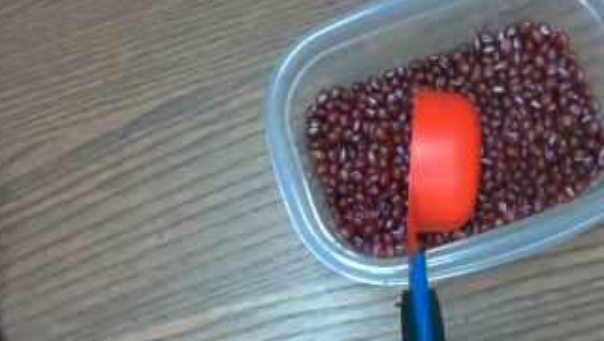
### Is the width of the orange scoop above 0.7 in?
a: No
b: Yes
b

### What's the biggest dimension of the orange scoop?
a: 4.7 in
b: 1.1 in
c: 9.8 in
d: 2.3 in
d

